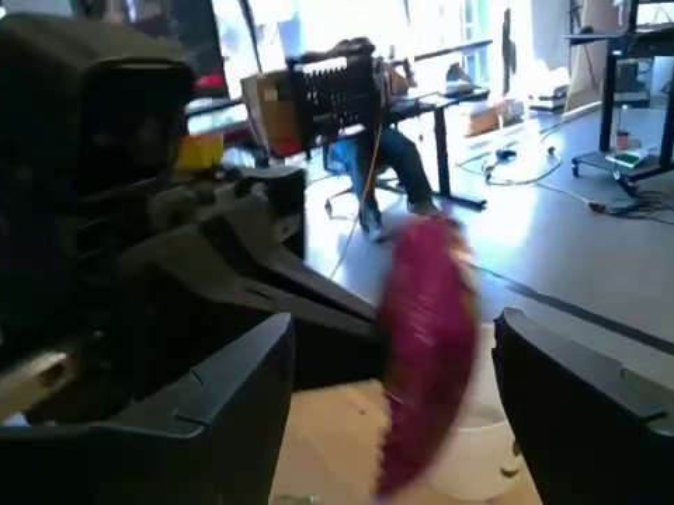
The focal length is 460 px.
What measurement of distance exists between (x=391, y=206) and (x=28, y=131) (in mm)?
3394

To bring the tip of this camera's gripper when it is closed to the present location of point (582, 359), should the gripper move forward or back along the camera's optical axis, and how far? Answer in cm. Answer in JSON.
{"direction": "back", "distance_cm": 3.3}

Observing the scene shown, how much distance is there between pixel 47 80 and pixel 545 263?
8.640 ft

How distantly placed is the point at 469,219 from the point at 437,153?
0.566 m

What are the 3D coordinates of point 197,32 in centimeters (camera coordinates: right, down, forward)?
(-27.7, -43.8, 91.4)

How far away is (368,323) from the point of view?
0.137 m

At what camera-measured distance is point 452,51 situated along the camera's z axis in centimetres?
447.1

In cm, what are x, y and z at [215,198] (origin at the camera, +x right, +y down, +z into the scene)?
(-4.7, -2.1, 17.8)

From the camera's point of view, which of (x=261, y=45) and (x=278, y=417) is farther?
(x=261, y=45)

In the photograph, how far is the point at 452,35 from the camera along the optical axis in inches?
174.60

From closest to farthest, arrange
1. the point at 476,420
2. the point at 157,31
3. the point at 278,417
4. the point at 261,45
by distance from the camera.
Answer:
the point at 278,417
the point at 476,420
the point at 157,31
the point at 261,45

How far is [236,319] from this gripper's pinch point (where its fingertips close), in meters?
0.050

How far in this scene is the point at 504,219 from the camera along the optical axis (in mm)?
3049

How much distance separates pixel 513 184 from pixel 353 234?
4.582 ft

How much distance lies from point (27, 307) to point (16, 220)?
28 mm

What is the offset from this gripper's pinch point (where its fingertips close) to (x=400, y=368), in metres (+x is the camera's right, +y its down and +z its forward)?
(0.002, 0.012, 0.012)

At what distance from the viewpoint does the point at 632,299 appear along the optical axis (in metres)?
2.022

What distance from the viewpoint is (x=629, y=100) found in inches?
140.52

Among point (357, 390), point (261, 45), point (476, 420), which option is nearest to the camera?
point (476, 420)

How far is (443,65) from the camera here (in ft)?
14.648

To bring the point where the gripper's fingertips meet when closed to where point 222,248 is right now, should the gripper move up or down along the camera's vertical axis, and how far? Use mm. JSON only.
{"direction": "up", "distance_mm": 20}

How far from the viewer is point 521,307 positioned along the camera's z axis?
6.984 feet

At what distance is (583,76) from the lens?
4575 mm

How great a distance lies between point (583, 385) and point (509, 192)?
3.632 meters

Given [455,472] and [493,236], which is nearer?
[455,472]

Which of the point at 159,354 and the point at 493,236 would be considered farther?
the point at 493,236

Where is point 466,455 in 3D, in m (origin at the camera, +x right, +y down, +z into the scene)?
(0.113, 0.177, 0.391)
